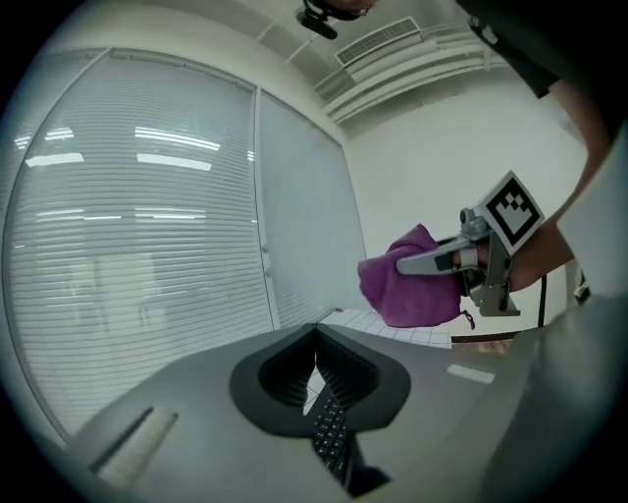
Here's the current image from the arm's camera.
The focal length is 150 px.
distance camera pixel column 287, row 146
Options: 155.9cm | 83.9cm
83.9cm
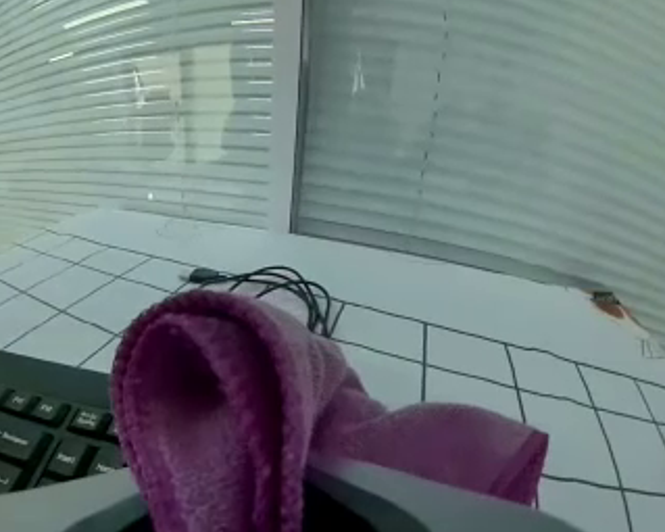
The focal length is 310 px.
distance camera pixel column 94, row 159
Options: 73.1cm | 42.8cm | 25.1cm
42.8cm
